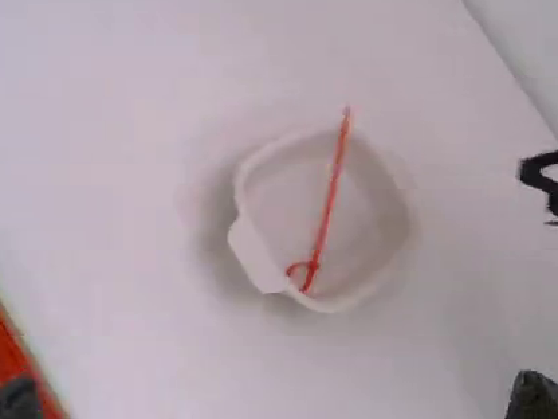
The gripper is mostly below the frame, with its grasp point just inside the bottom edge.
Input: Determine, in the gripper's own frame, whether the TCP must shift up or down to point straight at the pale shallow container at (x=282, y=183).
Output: down
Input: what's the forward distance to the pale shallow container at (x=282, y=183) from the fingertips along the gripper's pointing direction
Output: ~37.1 centimetres
